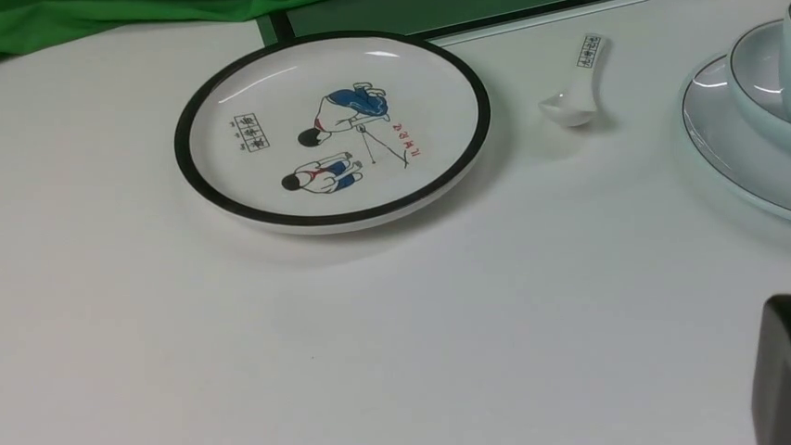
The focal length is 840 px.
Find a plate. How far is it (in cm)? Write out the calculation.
Location: (334, 127)
Edge pixels: (175, 152), (490, 113)
Size in pixels = sqrt((490 - 175)**2 + (152 - 113)**2) = 317 px
True size ~ 18.7 cm
Distance = focal length * true size / size in pixels = 840 * 18.7 / 317 = 49.6 cm
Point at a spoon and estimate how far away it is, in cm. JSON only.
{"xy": [568, 108], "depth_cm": 51.6}
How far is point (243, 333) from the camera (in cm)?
42.1
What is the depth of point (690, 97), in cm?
53.8
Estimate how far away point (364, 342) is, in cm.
41.6
